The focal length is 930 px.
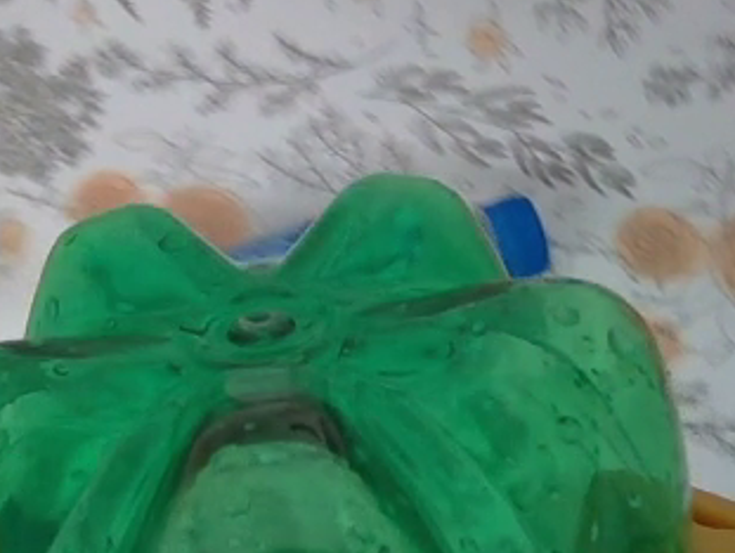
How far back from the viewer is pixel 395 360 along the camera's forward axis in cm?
6.4

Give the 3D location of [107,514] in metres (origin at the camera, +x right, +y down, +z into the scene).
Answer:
(-0.016, 0.014, 0.057)

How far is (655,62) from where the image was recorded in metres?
0.374

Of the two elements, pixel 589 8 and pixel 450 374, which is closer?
pixel 450 374

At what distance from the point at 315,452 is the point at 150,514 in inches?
0.41

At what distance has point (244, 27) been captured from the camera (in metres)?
0.387

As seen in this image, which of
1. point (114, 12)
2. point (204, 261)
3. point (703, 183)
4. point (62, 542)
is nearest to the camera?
point (62, 542)

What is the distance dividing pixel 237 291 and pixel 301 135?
302 mm

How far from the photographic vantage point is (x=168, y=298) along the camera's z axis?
0.080m

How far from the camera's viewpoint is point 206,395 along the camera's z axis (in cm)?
6.2

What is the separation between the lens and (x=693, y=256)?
35.8 centimetres

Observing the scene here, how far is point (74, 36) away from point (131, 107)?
44 millimetres

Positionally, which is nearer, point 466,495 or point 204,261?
point 466,495

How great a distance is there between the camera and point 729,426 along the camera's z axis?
1.130 ft

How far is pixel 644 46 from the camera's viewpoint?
14.80 inches

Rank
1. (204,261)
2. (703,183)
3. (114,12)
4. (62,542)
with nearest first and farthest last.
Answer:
(62,542) < (204,261) < (703,183) < (114,12)

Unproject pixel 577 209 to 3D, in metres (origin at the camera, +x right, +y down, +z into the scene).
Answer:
(0.080, -0.026, 0.364)

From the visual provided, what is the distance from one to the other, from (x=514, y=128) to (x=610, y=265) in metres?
0.065

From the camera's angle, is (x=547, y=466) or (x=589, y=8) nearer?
(x=547, y=466)

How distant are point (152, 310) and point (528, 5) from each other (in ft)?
1.101

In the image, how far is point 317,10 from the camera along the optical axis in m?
0.387

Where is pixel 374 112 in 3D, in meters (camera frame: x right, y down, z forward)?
(0.003, -0.067, 0.376)

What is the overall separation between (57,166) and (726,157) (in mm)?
267
